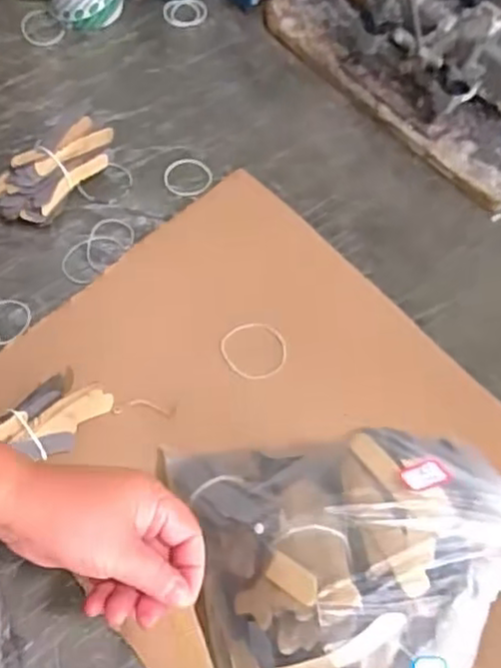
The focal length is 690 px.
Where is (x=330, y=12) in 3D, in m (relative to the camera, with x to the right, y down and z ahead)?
(0.082, -0.362, 0.823)

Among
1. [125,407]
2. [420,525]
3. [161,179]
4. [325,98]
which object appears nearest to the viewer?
[420,525]

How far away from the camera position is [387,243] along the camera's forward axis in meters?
0.717

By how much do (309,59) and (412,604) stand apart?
1.985 ft

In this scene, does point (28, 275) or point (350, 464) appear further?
point (28, 275)

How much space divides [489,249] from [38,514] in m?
0.524

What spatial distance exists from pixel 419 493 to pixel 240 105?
1.584 ft

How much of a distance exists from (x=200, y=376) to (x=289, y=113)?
0.335 metres

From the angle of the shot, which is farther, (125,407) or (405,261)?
(405,261)

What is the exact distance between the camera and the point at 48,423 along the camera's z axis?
53.2 cm

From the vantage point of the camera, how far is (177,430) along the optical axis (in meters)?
0.590

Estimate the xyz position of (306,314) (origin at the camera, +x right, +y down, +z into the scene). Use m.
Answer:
(0.045, -0.017, 0.648)

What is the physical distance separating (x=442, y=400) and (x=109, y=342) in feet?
0.945

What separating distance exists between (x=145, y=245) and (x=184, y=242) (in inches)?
1.48

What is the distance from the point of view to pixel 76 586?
519 millimetres

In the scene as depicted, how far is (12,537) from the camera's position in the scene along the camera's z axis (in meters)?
0.371

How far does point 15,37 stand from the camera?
75.8cm

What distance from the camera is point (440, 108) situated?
0.736 meters

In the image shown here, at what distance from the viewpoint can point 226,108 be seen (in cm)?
76.0

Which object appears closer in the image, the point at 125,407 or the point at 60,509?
the point at 60,509

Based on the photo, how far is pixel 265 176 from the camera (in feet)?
2.381

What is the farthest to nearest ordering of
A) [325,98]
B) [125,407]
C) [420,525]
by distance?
[325,98] > [125,407] > [420,525]

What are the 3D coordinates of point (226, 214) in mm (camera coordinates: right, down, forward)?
(-29, -117, 691)
